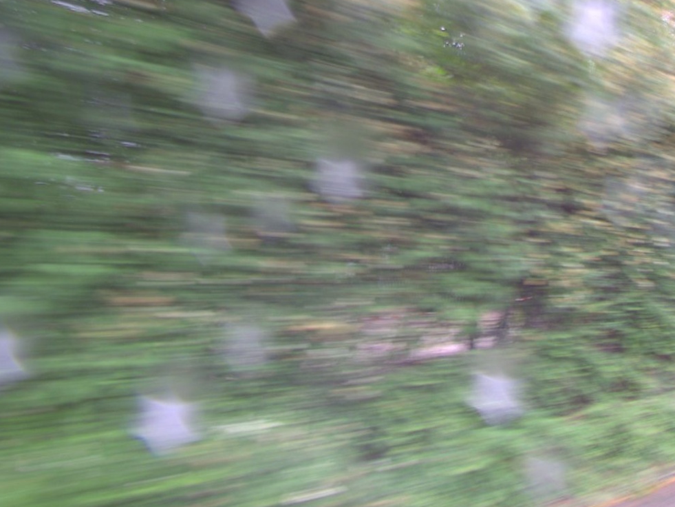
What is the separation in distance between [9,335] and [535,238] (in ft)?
11.3

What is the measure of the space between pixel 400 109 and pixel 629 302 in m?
2.87

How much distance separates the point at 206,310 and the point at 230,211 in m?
0.46

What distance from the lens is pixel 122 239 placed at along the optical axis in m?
2.90

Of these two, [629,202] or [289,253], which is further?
[629,202]

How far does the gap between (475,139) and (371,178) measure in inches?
37.5

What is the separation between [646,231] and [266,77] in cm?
357

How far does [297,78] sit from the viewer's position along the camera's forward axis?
3237 mm

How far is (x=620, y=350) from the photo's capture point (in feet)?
17.5

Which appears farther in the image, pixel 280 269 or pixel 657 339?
pixel 657 339

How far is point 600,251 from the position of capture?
4902 millimetres

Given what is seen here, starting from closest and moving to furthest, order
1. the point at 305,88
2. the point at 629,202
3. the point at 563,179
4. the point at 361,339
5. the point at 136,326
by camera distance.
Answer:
the point at 136,326, the point at 305,88, the point at 361,339, the point at 563,179, the point at 629,202

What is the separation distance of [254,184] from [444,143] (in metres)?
1.25

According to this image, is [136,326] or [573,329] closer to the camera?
[136,326]

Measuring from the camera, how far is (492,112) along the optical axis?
4.31m

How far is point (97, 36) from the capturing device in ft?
9.00

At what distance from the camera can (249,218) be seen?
10.7 ft

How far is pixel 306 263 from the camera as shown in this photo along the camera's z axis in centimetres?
347

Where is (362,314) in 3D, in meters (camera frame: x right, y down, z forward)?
(0.14, 0.32, 3.80)

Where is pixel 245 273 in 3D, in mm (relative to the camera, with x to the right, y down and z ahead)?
(-423, 90, 3256)

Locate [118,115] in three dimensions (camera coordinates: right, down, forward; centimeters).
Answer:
(-86, -53, 285)

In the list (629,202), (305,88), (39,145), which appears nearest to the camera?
(39,145)

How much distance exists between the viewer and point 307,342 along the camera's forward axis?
345 cm
